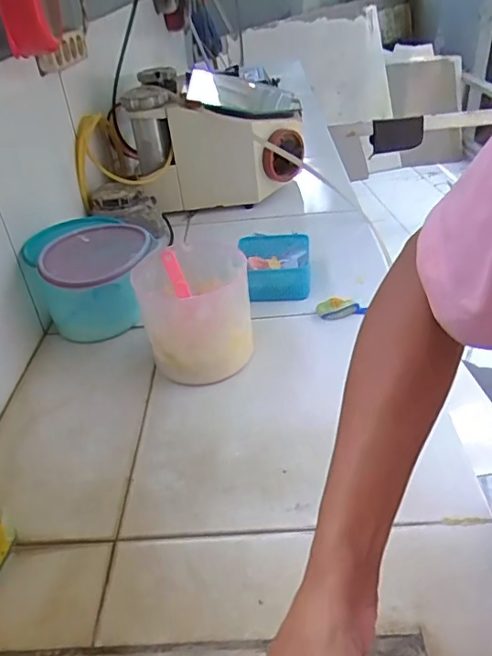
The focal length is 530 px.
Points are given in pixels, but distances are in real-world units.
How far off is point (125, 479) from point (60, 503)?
0.255ft

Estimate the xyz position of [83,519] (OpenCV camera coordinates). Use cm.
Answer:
(-18.3, 21.6, 59.6)

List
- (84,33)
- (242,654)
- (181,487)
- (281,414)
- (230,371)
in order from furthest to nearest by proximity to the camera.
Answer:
1. (84,33)
2. (230,371)
3. (281,414)
4. (181,487)
5. (242,654)

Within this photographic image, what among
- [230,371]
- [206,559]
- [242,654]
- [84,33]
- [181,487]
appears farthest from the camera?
[84,33]

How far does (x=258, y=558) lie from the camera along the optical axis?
531mm

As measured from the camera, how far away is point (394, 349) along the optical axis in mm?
365

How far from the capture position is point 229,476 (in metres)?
0.618

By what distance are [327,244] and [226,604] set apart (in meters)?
0.727

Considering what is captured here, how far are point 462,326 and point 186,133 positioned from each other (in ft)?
2.875

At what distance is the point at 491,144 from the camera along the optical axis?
0.337 metres

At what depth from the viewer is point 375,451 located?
34.4 centimetres

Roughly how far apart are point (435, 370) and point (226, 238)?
2.891 feet

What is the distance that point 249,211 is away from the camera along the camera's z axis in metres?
1.219

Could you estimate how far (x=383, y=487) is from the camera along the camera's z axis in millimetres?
346

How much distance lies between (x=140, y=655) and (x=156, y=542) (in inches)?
4.32

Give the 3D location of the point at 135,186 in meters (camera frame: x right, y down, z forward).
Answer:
(-0.231, -0.296, 1.105)

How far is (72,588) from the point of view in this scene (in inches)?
20.83

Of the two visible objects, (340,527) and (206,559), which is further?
(206,559)

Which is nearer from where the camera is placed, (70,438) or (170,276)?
(70,438)

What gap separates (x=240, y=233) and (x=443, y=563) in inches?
32.54

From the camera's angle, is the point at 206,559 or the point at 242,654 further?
the point at 206,559

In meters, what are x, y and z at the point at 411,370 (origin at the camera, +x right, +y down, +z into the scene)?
(0.112, 0.029, 0.356)

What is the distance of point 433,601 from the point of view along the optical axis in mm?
481
